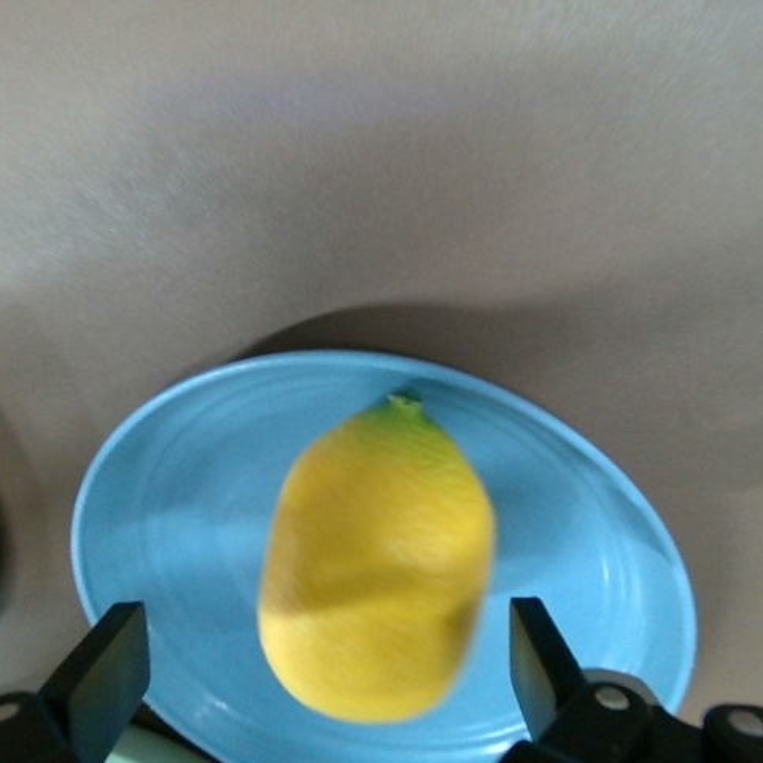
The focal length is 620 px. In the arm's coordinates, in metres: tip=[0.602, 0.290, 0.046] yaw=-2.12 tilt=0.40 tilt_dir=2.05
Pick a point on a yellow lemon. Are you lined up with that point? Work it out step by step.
Yellow lemon: at (377, 557)
Going straight down, the gripper lands at: (330, 607)
Gap right in the image ≈ 0.014 m
Gap up in the image ≈ 0.020 m
Image right, in the arm's axes = (cos(yaw), sin(yaw)) = (cos(-2.12), sin(-2.12)) = (-0.522, -0.853)
Image up, in the arm's axes = (-sin(yaw), cos(yaw)) = (0.853, -0.522)
Move = gap right × image right + gap up × image up = 0.014 × (-0.522, -0.853) + 0.020 × (0.853, -0.522) = (0.010, -0.022) m
Target = tip + move = (0.602, 0.290) + (0.010, -0.022) = (0.612, 0.268) m
Distance to move = √(0.010² + (-0.022)²) = 0.024 m
Lined up (within 0.02 m)? 0.024 ≥ 0.02, so no
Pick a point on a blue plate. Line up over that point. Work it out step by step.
Blue plate: at (159, 507)
Going straight down, the gripper lands at: (330, 607)
Gap right in the image ≈ -0.075 m
Gap up in the image ≈ -0.010 m (as if seen from straight overhead; perspective puts the point's pixel above the landing spot)
Image right, in the arm's axes = (cos(yaw), sin(yaw)) = (cos(-2.12), sin(-2.12)) = (-0.522, -0.853)
Image up, in the arm's axes = (-sin(yaw), cos(yaw)) = (0.853, -0.522)
Move = gap right × image right + gap up × image up = -0.075 × (-0.522, -0.853) + (-0.010) × (0.853, -0.522) = (0.031, 0.069) m
Target = tip + move = (0.602, 0.290) + (0.031, 0.069) = (0.633, 0.359) m
Distance to move = √(0.031² + 0.069²) = 0.076 m
Lined up already (within 0.02 m)? 0.076 ≥ 0.02, so no
